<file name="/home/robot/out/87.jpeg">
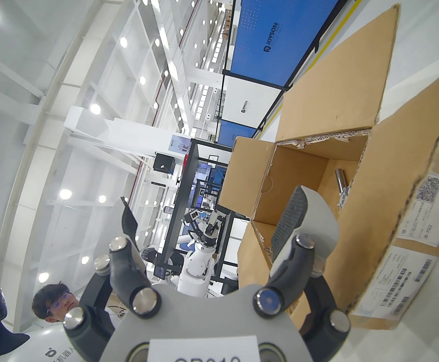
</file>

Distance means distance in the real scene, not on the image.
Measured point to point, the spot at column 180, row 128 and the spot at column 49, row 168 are 4.4 m apart.
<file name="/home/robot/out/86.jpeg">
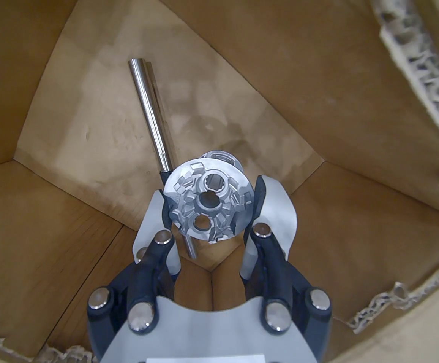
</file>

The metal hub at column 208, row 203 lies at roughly 0.1 m from the camera.
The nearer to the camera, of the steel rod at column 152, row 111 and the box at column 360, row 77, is the box.
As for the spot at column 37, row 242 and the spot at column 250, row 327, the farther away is the spot at column 37, row 242.
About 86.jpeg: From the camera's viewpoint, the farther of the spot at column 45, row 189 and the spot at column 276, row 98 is the spot at column 45, row 189.
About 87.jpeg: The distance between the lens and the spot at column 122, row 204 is 0.1 m.
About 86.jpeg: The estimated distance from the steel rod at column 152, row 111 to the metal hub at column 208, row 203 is 0.1 m.
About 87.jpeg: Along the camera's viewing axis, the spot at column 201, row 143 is 1.0 m out.
